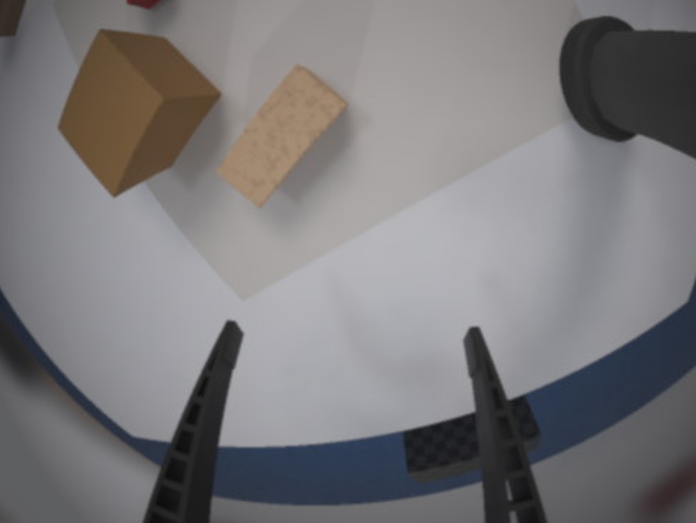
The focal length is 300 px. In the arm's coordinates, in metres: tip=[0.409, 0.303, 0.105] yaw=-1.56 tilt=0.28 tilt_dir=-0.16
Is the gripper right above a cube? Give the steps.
Cube: at (134, 108)
Going straight down, the gripper lands at: (353, 230)
Offset right in the picture ≈ -0.097 m
Offset up in the picture ≈ 0.093 m
Picture right, in the arm's axes = (cos(yaw), sin(yaw)) = (cos(-1.56), sin(-1.56)) = (0.011, -1.000)
Picture up, in the arm's axes = (-sin(yaw), cos(yaw)) = (1.000, 0.011)
Move = offset right × picture right + offset up × picture up = -0.097 × (0.011, -1.000) + 0.093 × (1.000, 0.011) = (0.092, 0.098) m
Goal = tip + move = (0.409, 0.303) + (0.092, 0.098) = (0.501, 0.401) m
Distance to move = √(0.092² + 0.098²) = 0.134 m
Lined up (within 0.02 m)? 0.134 ≥ 0.02, so no
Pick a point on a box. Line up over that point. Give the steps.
Box: at (280, 134)
Going straight down, the gripper lands at: (353, 230)
Offset right in the picture ≈ -0.032 m
Offset up in the picture ≈ 0.068 m
Picture right, in the arm's axes = (cos(yaw), sin(yaw)) = (cos(-1.56), sin(-1.56)) = (0.011, -1.000)
Picture up, in the arm's axes = (-sin(yaw), cos(yaw)) = (1.000, 0.011)
Move = offset right × picture right + offset up × picture up = -0.032 × (0.011, -1.000) + 0.068 × (1.000, 0.011) = (0.068, 0.033) m
Goal = tip + move = (0.409, 0.303) + (0.068, 0.033) = (0.477, 0.336) m
Distance to move = √(0.068² + 0.033²) = 0.076 m
Lined up to begin with (within 0.02 m)? 0.076 ≥ 0.02, so no
